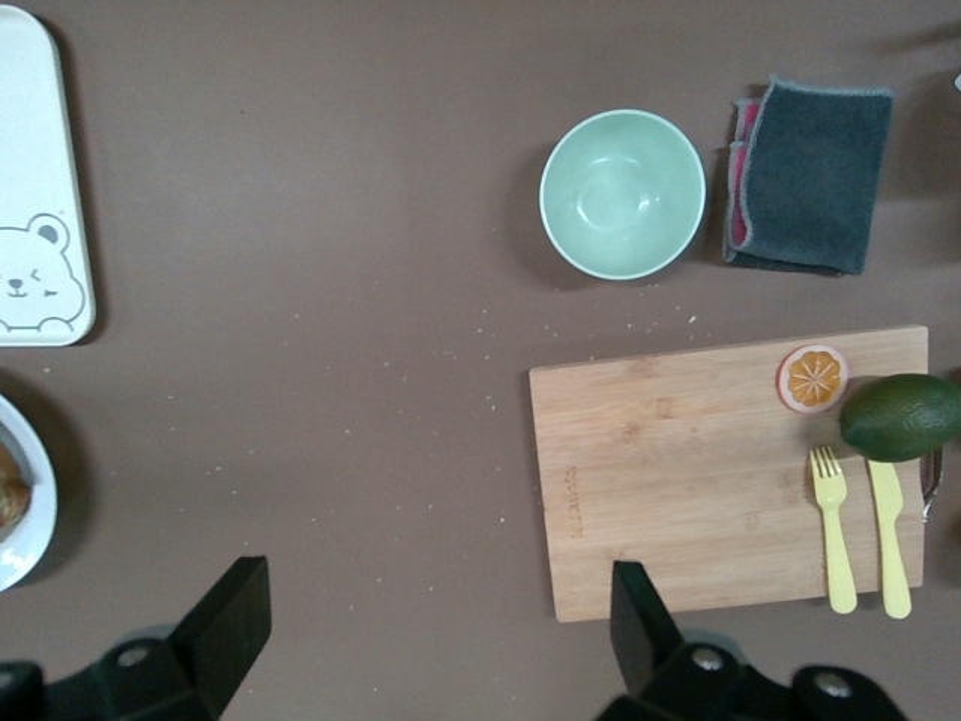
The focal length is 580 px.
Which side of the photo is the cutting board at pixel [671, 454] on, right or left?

right

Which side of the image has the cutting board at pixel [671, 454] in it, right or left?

right

